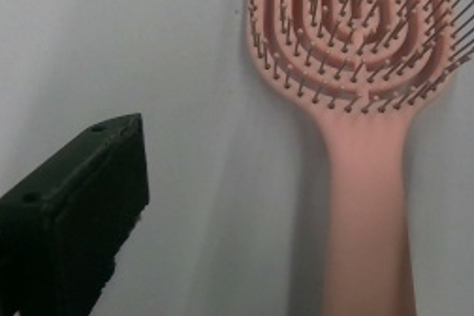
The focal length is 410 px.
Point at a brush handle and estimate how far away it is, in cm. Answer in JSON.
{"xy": [367, 290], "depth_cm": 9.6}
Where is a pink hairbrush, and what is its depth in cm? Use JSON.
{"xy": [362, 15], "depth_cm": 12.8}
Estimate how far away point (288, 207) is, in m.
0.128
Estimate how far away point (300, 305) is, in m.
0.121
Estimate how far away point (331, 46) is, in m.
0.122
